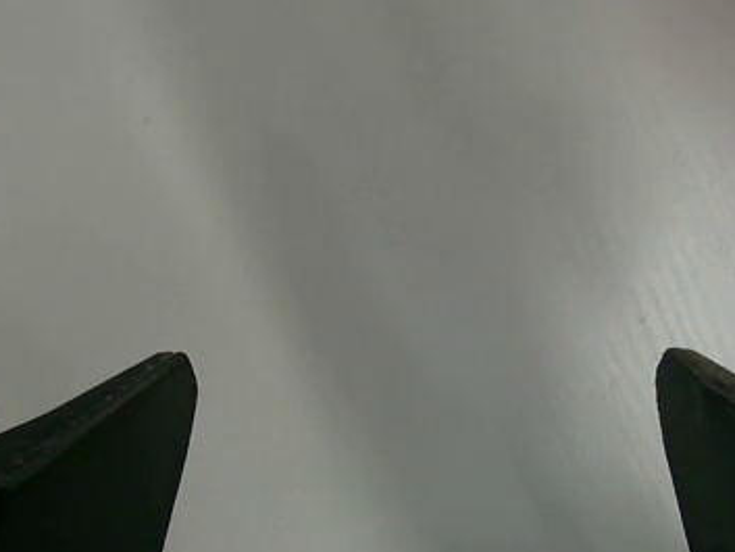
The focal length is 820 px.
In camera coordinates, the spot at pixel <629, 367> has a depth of 31.7 cm.
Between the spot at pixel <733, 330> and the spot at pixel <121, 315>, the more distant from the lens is the spot at pixel <121, 315>.
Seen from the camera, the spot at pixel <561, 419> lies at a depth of 32.7 cm.
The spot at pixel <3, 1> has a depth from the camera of 35.3 cm.
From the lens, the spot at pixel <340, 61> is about 32.4 cm away.
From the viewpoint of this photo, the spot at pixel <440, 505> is 34.4 cm away.
